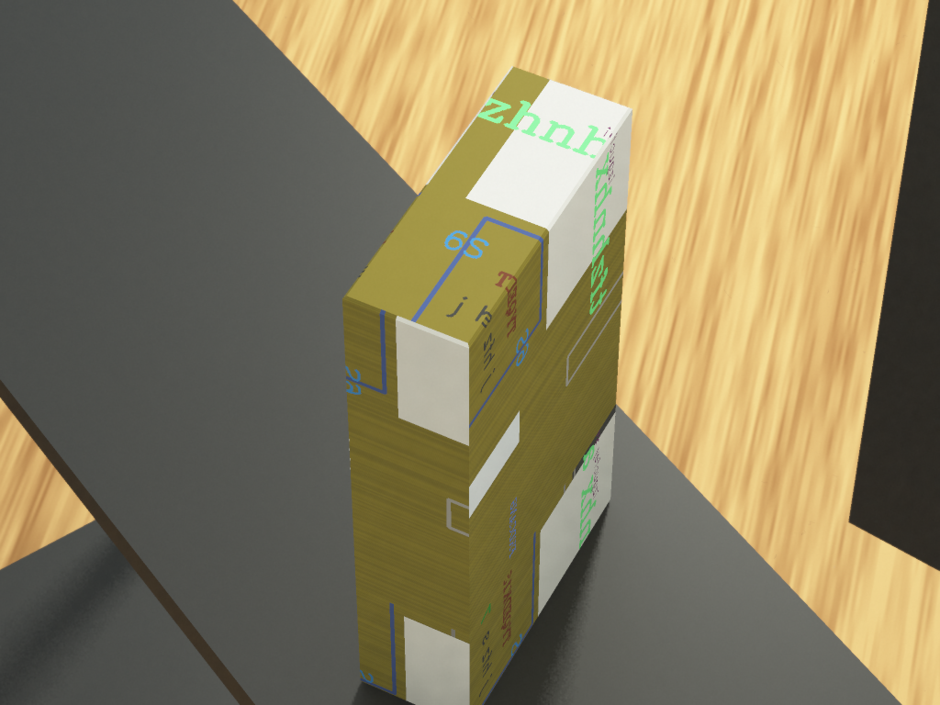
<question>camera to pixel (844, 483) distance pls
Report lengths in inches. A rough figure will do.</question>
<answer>About 53 inches</answer>
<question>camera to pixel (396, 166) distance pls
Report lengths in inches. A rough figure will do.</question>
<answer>About 58 inches</answer>
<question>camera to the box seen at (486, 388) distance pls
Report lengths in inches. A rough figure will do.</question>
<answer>About 30 inches</answer>
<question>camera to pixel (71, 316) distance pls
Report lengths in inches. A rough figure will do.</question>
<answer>About 39 inches</answer>
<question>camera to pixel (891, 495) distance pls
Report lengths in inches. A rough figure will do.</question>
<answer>About 46 inches</answer>
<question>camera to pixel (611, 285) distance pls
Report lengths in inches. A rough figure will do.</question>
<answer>About 33 inches</answer>
